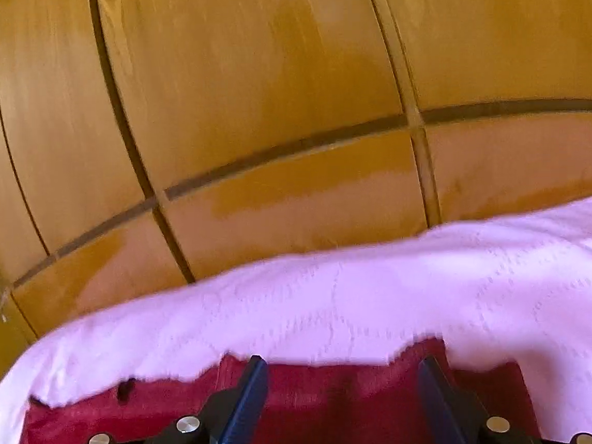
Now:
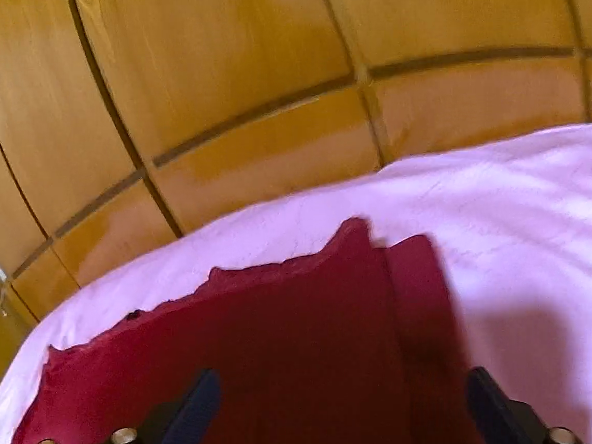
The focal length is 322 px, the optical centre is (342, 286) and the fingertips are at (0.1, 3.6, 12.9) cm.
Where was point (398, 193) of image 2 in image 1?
[459, 275]
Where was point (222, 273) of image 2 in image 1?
[236, 365]
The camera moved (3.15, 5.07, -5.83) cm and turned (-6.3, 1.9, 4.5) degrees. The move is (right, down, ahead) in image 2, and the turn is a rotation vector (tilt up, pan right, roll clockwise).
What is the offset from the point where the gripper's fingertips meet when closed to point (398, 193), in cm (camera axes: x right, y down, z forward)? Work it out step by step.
In image 1: (459, 275)
Lens distortion: small
Corrected for the turn = (459, 275) rotated by (6.3, -1.9, -4.5) degrees = (446, 231)
Parallax in x = 446 − 398 = 48 px
Pixels from centre = 446 − 342 = 104 px
Depth = (focal length × move right − pixels from centre × move ahead) ÷ parallax = (322 × 3.15 − 104 × (-5.83)) ÷ 48 = (1014.3 − (-606.32)) ÷ 48 = 1620.62 ÷ 48 = 33.8 cm
Right of the camera ≈ 6.2 cm
Down from the camera ≈ -10.2 cm
Offset = (right, down, depth) − fingertips = (6.2, -10.2, 33.8) − (0.1, 3.6, 12.9) = (6.1, -13.8, 20.9) cm
Would the fingertips close on that exact spot? no
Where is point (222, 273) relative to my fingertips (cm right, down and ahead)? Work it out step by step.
In image 1: (236, 365)
Lens distortion: too large to triangulate
Depth by eye ≈ 28.6 cm
Right of the camera ≈ -11.2 cm
Down from the camera ≈ -1.3 cm
Offset = (right, down, depth) − fingertips = (-11.2, -1.3, 28.6) − (0.1, 3.6, 12.9) = (-11.3, -4.9, 15.7) cm
Would the fingertips close on that exact spot? no
